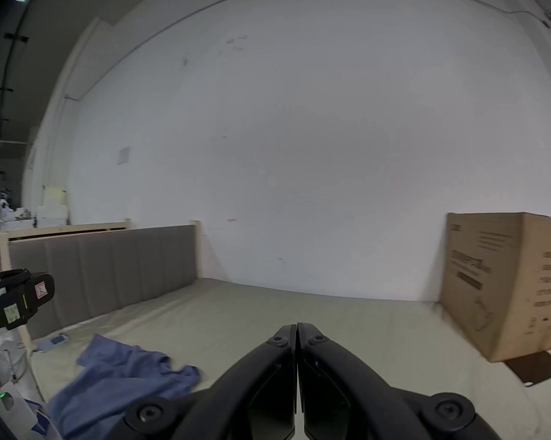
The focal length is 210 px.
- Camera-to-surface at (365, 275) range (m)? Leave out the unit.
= 1.028
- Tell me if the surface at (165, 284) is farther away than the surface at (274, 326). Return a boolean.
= true
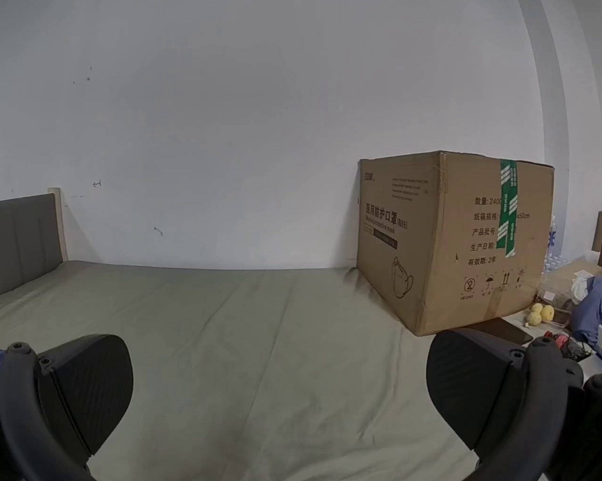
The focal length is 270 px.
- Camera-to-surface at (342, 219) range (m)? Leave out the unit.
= 1.199
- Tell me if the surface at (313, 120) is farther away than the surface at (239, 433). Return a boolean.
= true
